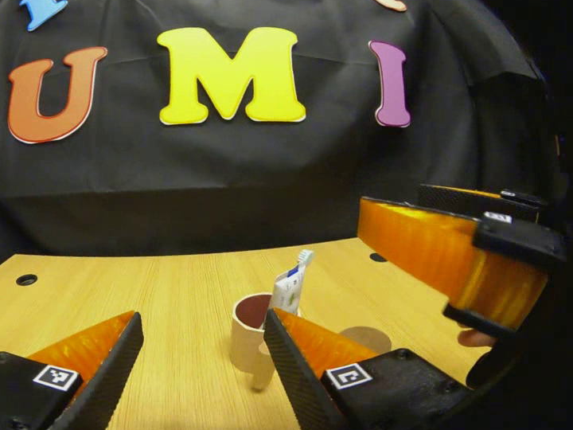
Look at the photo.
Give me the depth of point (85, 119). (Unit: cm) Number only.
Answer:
39.5
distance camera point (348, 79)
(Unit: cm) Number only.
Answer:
60.1
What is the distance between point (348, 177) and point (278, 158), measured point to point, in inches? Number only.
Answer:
8.4
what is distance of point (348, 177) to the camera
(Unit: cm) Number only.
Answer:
66.9
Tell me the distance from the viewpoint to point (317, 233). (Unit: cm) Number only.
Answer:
68.3
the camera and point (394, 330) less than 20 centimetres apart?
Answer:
no
